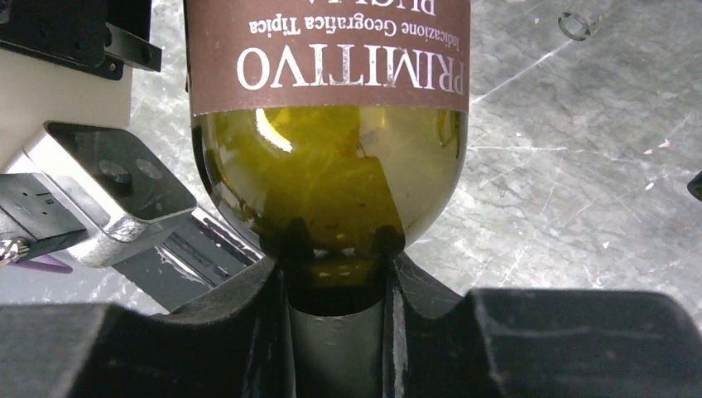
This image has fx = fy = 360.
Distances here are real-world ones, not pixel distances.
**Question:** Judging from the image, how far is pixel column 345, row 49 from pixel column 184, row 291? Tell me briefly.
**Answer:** It's about 0.391 m.

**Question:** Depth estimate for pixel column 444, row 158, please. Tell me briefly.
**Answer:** Roughly 0.096 m from the viewpoint.

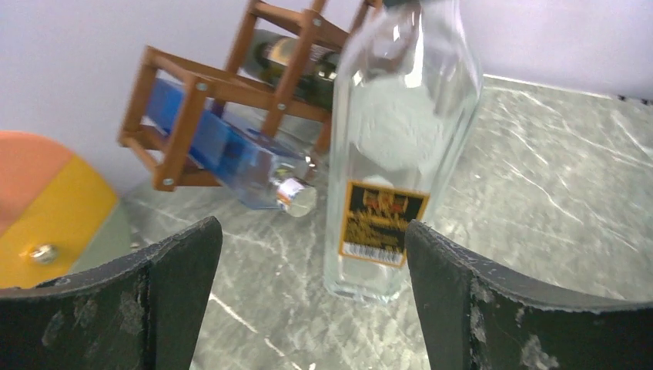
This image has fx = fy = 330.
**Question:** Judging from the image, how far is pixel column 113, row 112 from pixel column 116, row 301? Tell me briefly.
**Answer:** It's about 0.561 m.

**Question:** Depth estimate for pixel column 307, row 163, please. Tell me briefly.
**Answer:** Roughly 0.345 m from the viewpoint.

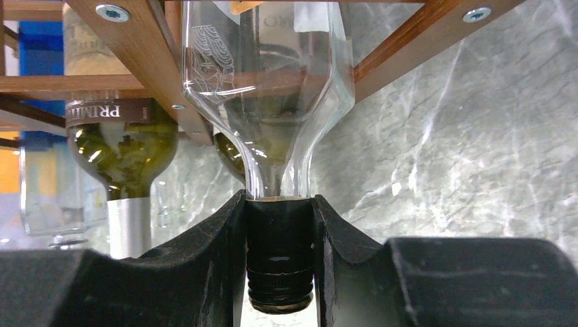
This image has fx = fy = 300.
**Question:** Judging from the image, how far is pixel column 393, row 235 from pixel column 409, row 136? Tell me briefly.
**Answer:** It's about 0.086 m.

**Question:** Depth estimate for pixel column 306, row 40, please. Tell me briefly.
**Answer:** Roughly 0.111 m from the viewpoint.

